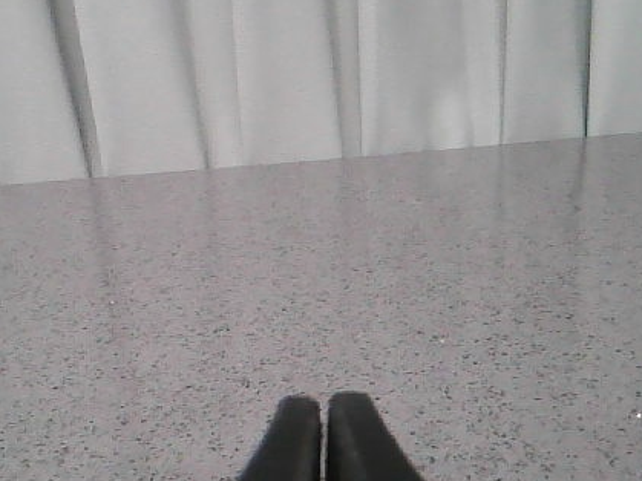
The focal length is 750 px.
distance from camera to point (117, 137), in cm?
~74.4 centimeters

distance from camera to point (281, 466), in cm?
~9.1 centimeters

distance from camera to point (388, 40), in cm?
~73.2 centimeters

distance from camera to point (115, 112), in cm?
~73.5 centimeters

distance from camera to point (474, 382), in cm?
~35.7 centimeters

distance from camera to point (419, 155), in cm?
~75.8 centimeters

